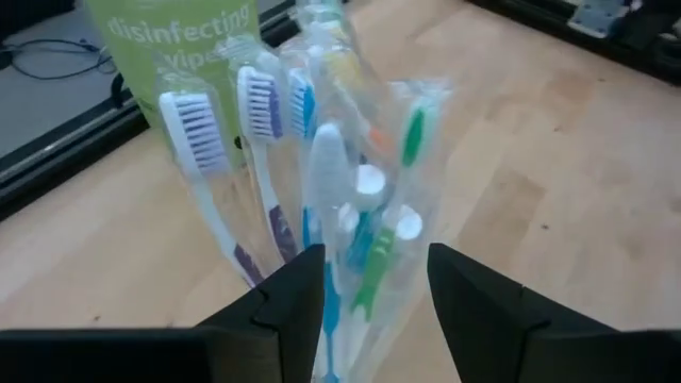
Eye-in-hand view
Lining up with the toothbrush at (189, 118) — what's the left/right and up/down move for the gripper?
Left 60 millimeters and up 40 millimeters
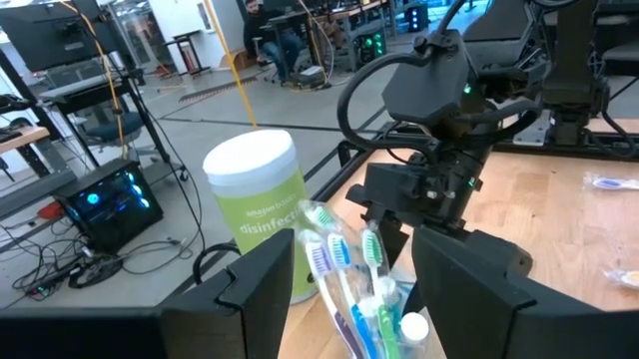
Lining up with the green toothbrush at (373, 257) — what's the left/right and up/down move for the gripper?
Right 33 millimeters and down 97 millimeters
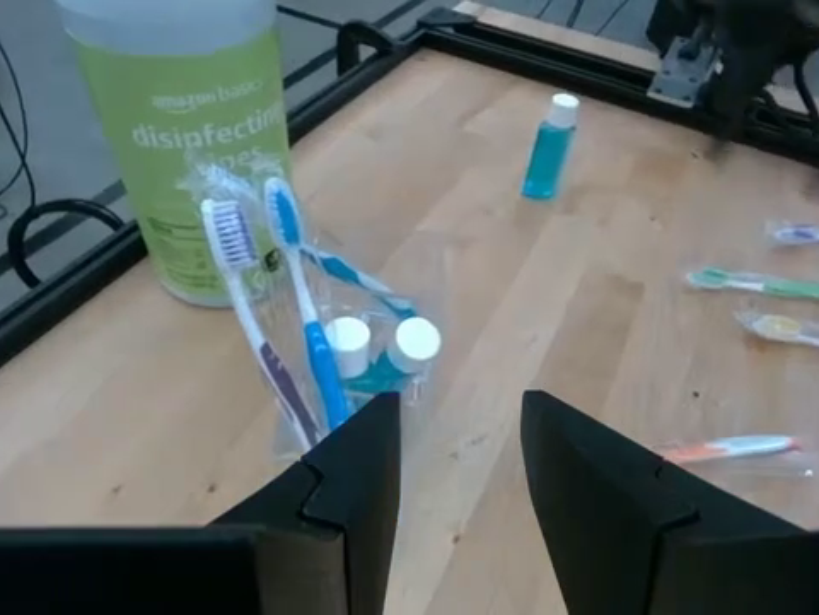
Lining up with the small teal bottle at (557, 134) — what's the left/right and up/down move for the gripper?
Right 113 millimeters and up 39 millimeters
